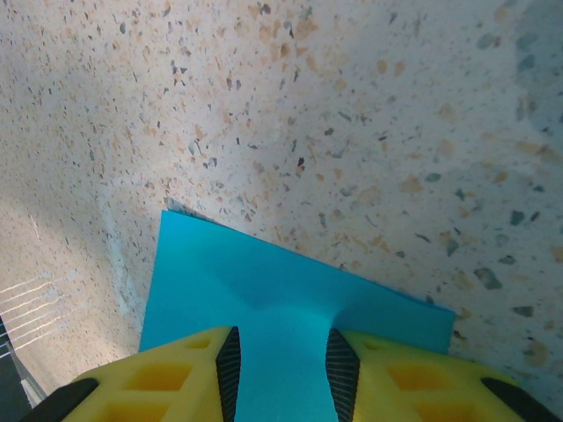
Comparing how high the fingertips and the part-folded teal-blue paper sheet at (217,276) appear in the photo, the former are lower.
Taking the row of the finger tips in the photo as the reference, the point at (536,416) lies below it.
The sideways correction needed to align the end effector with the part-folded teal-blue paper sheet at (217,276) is 2.3 cm left.
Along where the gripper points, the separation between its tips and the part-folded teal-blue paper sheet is 2.4 cm.
